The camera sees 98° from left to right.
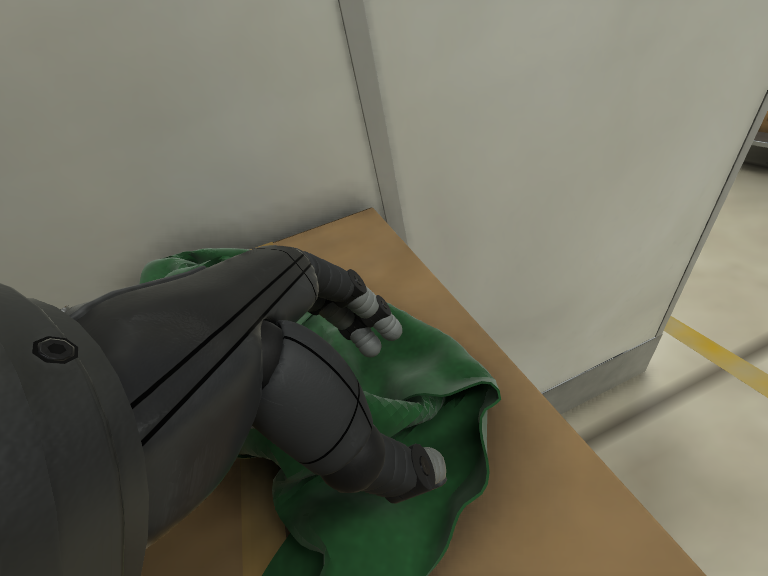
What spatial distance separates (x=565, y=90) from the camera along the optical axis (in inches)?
17.56

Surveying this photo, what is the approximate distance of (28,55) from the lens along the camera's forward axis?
0.869 ft

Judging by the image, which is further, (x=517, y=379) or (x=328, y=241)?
(x=328, y=241)

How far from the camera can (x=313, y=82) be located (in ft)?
1.121

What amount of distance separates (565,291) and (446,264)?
320 mm

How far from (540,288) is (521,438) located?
0.548m

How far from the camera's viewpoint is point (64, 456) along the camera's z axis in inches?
1.33

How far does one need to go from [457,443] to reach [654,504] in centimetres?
101.2

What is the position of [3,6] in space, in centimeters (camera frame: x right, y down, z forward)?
(-28.0, -20.7, 24.8)

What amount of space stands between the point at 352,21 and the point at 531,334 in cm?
65.4

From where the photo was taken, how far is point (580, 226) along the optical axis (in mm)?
603

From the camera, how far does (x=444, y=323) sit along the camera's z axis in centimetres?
24.5

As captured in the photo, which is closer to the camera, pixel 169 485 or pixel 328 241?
pixel 169 485

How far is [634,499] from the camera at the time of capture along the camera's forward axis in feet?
0.476

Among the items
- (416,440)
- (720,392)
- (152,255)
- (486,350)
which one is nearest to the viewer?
(416,440)

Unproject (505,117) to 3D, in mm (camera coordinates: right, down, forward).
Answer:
(158, -221, 437)

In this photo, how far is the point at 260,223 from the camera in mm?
400

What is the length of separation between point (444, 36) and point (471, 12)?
0.036 meters

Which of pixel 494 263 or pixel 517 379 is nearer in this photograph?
pixel 517 379

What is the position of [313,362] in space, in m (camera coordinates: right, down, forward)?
(-0.016, 0.017, 0.076)

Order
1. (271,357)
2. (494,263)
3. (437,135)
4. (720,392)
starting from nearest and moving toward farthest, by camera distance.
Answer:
1. (271,357)
2. (437,135)
3. (494,263)
4. (720,392)

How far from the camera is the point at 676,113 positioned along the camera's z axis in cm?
53.7

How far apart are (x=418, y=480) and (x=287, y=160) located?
1.168ft
